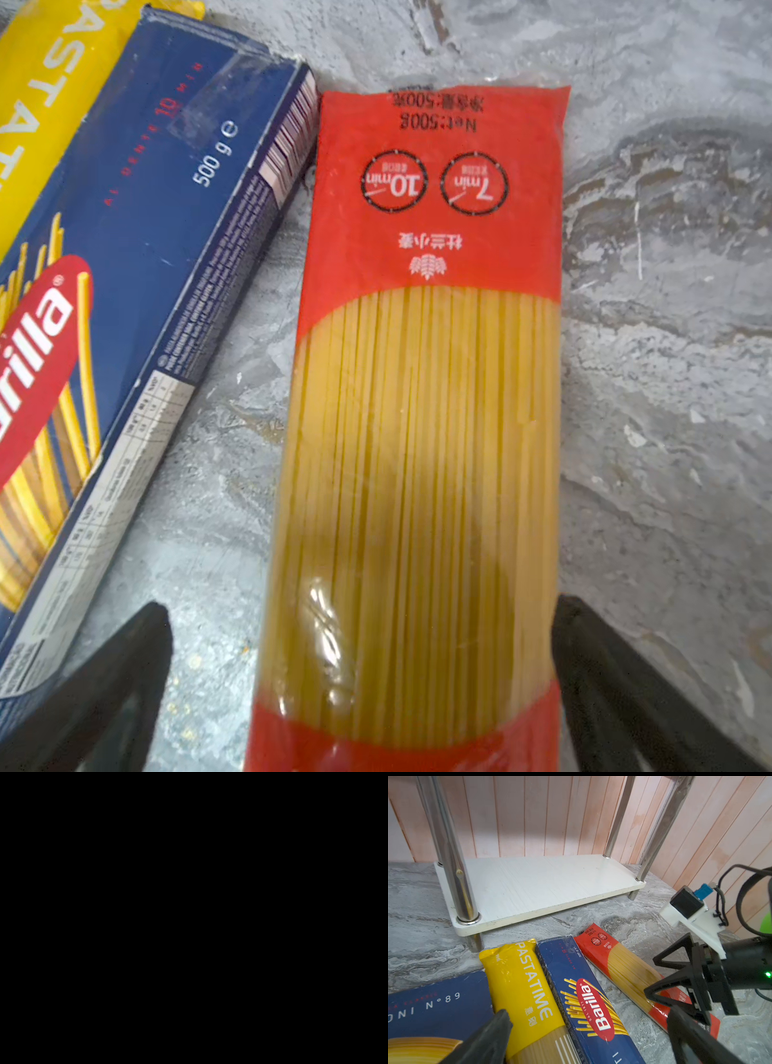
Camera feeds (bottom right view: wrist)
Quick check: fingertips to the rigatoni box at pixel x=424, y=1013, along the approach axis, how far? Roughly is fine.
Along the tool axis, the rigatoni box at pixel x=424, y=1013 sits beyond the tool tip by 4 centimetres.
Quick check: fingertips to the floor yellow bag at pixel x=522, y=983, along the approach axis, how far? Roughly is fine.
Along the tool axis, the floor yellow bag at pixel x=522, y=983 sits beyond the tool tip by 11 centimetres.
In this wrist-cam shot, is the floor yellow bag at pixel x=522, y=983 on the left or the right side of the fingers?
Aligning the TCP with the floor yellow bag at pixel x=522, y=983 requires a shift to the left.
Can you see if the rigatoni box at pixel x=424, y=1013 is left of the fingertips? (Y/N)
Y.
